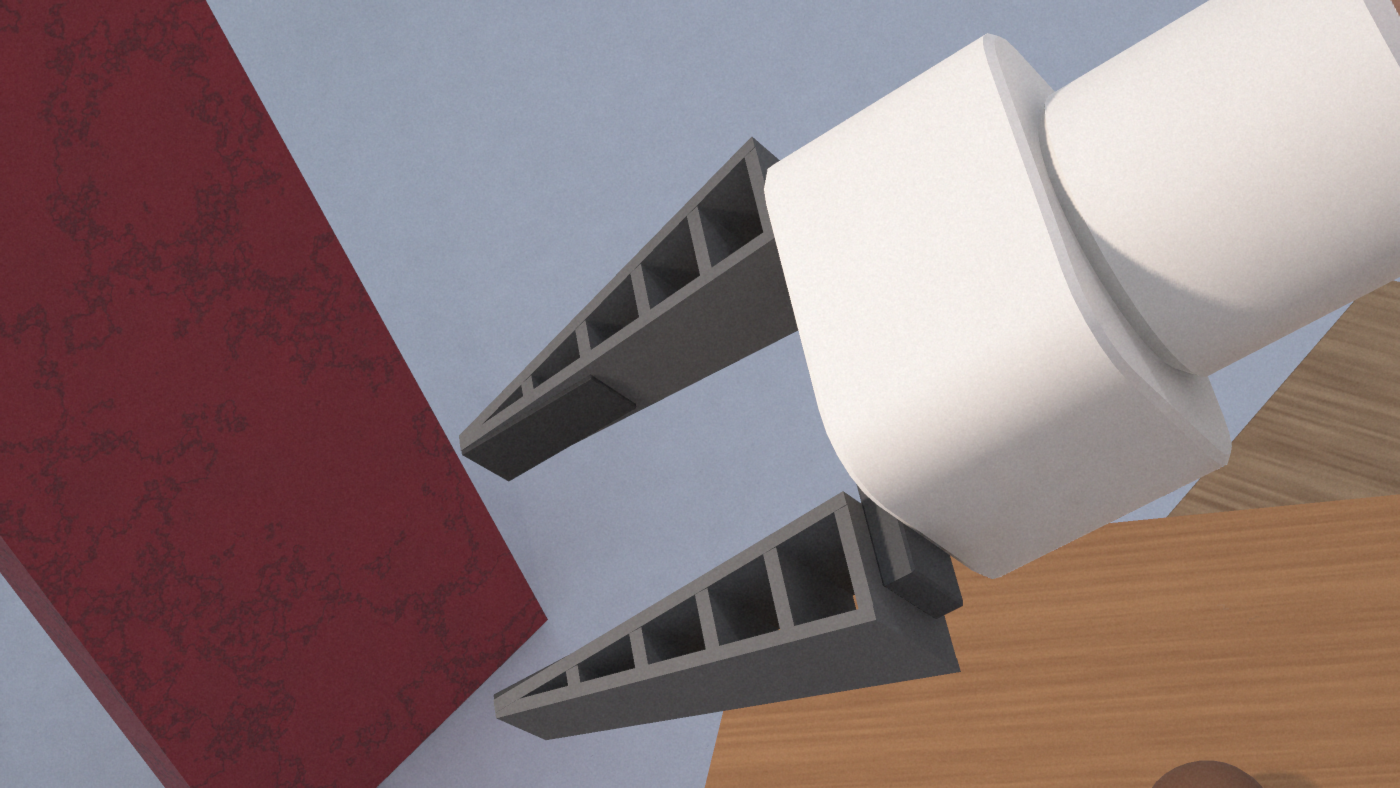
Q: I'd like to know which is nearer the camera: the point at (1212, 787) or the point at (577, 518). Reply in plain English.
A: Weighing the point at (1212, 787) against the point at (577, 518) for camera distance, the nearer is the point at (1212, 787).
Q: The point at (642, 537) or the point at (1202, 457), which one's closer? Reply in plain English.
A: Of the point at (642, 537) and the point at (1202, 457), the one nearer the lens is the point at (1202, 457).
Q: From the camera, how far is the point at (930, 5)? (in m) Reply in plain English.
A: The scene depth at the point at (930, 5) is 2.91 m.
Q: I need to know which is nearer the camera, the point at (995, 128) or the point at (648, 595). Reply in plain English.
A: Depth-wise, of the point at (995, 128) and the point at (648, 595), the nearer is the point at (995, 128).
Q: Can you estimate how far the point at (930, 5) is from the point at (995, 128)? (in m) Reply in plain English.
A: The point at (930, 5) lies at a distance from the point at (995, 128) of about 2.64 m.
